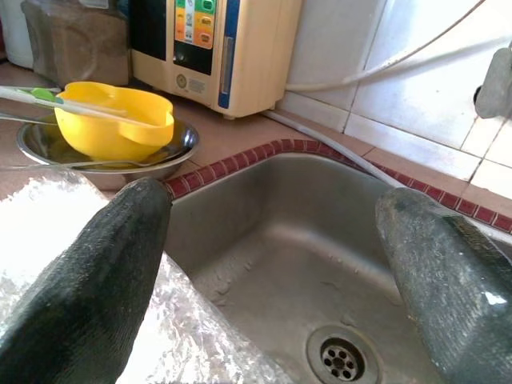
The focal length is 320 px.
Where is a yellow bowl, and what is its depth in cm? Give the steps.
Position in the image: (104, 139)
Endpoints: (55, 114), (172, 134)
Size in pixels = √((172 − 55)² + (134 − 114)²) = 119 px
True size ≈ 10.0 cm
Distance from the camera = focal length × true size / size in pixels = 320 × 10.0 / 119 = 26.9 cm
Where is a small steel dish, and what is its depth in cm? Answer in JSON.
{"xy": [42, 142], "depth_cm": 30.5}
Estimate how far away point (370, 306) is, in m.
0.430
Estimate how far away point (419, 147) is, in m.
0.461
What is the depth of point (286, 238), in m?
0.496
